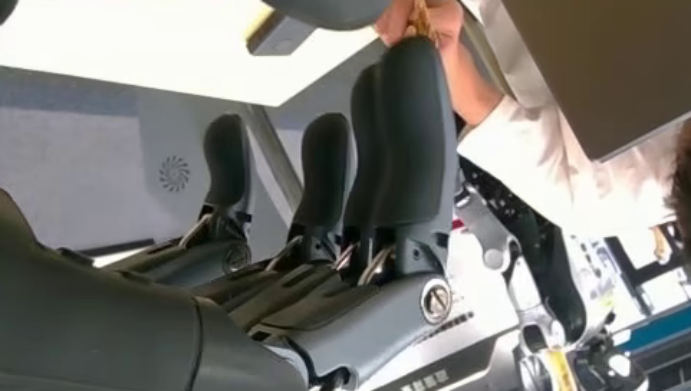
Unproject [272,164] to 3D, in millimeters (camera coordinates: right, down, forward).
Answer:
(-249, -108, 2178)

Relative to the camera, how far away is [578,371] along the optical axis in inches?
82.69

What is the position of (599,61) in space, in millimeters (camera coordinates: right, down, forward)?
(129, -68, 302)

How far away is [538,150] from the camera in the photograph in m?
0.870

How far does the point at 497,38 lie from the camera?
1000 mm

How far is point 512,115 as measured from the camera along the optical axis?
85.4 cm

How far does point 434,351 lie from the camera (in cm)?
738.5

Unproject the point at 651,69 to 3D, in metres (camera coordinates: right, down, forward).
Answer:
(0.149, -0.061, 0.288)

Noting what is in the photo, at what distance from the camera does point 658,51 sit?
0.946 feet

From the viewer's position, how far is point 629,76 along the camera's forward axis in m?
0.293

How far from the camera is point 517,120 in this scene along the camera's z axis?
85.7 centimetres

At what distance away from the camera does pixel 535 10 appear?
326 millimetres
